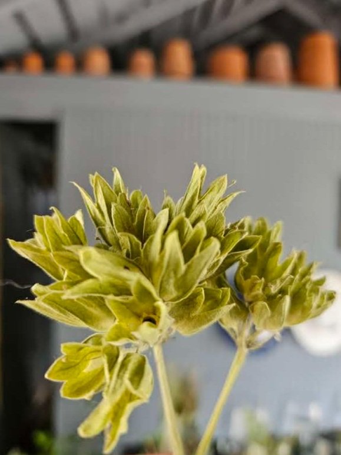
The small clay pot at pixel (274, 64) is at a depth of 2.15 m.
Between the point at (229, 279) and the terracotta pot at pixel (318, 61), the one closer to the camera is the point at (229, 279).
Looking through the camera, the point at (278, 196) is about 2.03 m away.
Straight-line distance, the terracotta pot at pixel (318, 61) to the small clay pot at pixel (274, 64): 0.10 m.
The camera sees the point at (183, 352) at a depth of 1.96 m.
The camera depth at the point at (228, 74) is 2.13 m.
